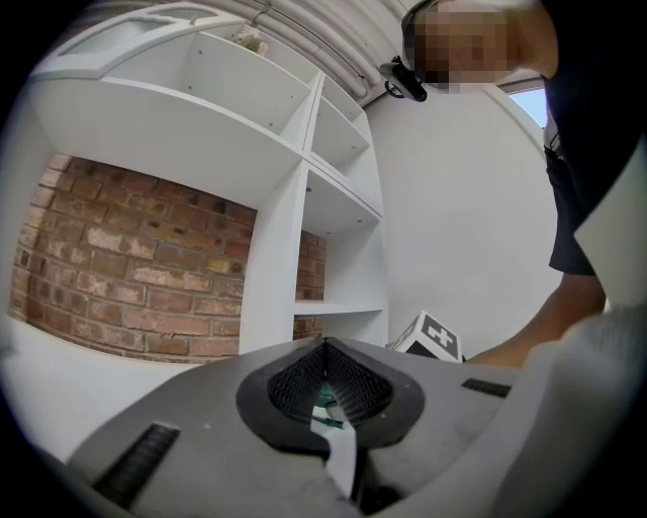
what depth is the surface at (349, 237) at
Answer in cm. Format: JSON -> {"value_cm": 50.6}
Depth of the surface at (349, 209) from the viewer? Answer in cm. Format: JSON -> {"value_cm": 38.6}
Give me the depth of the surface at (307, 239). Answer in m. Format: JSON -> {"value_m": 0.648}
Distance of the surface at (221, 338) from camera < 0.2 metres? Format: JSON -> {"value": false}
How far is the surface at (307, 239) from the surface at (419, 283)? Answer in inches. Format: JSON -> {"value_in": 21.2}
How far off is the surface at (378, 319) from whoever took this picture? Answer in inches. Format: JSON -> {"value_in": 14.6}
